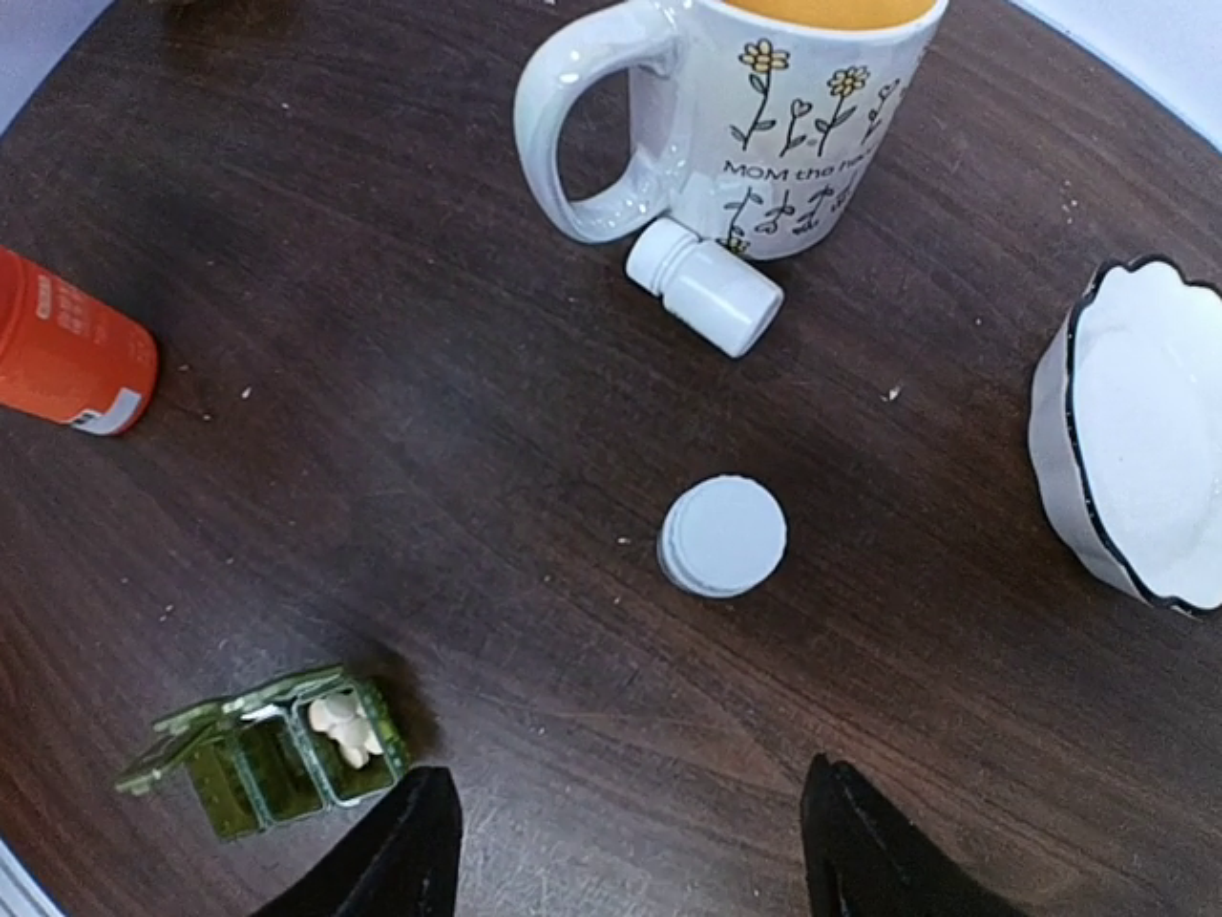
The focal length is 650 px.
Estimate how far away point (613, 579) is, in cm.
21.5
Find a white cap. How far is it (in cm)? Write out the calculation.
Location: (722, 530)
Endpoints: (722, 476), (722, 597)
Span in pixels = 597 − 476 = 121 px
Physical span ≈ 3.1 cm
Depth = focal length × physical span / span in pixels = 650 × 3.1 / 121 = 16.7 cm
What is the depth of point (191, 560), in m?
0.22
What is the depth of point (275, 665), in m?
0.21
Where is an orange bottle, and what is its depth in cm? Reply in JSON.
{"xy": [79, 363], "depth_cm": 18.3}
